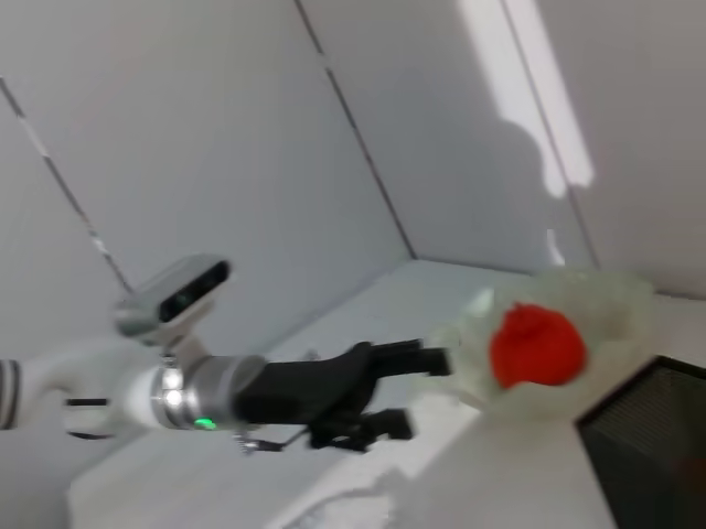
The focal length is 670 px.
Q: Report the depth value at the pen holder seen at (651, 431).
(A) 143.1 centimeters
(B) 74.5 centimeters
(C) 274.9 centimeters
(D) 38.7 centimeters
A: (D)
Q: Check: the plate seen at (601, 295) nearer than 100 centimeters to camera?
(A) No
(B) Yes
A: (B)
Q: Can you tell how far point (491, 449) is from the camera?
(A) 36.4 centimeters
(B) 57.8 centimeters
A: (B)
